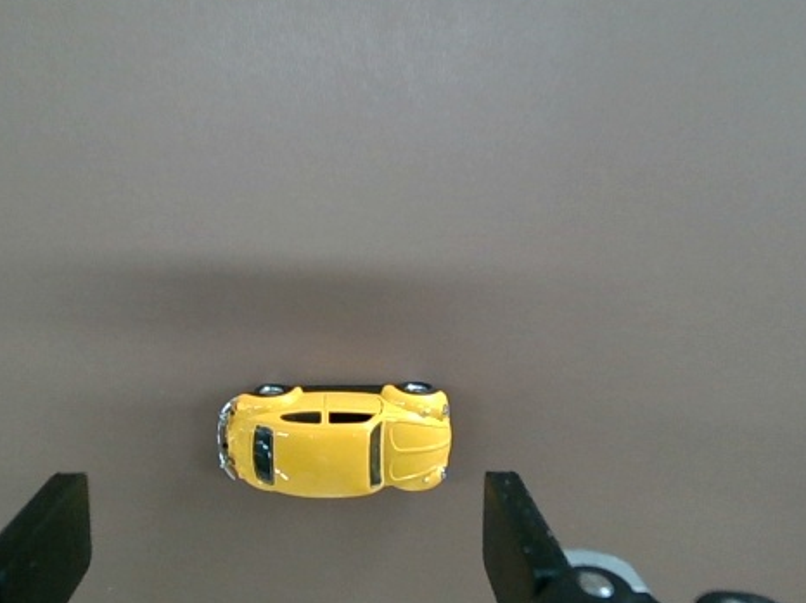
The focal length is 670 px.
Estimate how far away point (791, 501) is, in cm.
33.6
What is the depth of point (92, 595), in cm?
33.7
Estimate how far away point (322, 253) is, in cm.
31.9
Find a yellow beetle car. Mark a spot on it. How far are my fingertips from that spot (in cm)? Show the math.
Where the fingertips would meet: at (288, 483), depth ~ 16.4 cm
Yellow beetle car: at (357, 439), depth ~ 29.2 cm
Forward = object depth - fingertip depth = 29.2 - 16.4 = 12.8 cm
Right of the fingertips ~ 2.2 cm
Down from the fingertips ~ 2.9 cm
Total distance = sqrt(forward**2 + right**2 + down**2) = sqrt(12.8**2 + 2.2**2 + 2.9**2) = 13.3 cm
